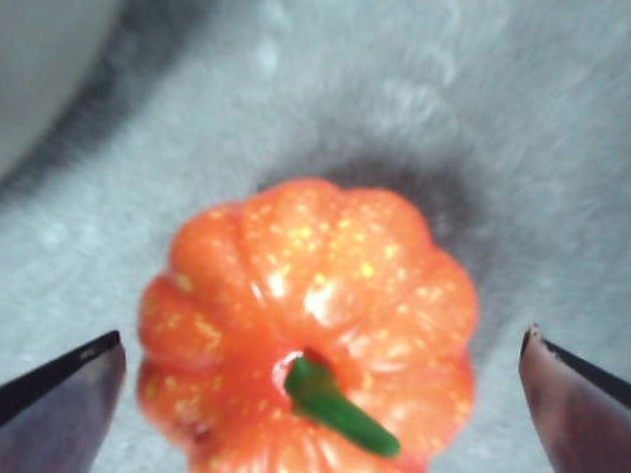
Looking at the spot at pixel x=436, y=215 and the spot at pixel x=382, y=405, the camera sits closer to the spot at pixel x=382, y=405.
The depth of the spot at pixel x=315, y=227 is 0.120 m.
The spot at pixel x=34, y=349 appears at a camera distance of 0.179 m.
